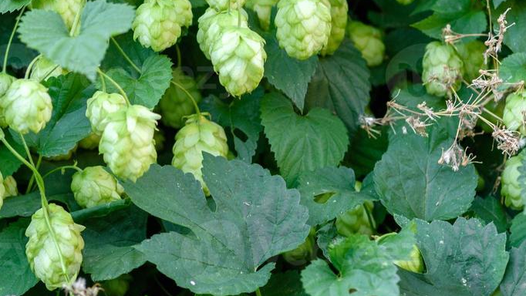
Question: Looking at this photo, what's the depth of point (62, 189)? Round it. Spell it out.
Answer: Thirty-one inches.

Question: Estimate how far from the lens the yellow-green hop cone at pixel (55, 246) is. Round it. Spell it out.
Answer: Twenty-eight inches.

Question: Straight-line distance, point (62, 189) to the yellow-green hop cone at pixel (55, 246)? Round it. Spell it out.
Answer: Three inches.

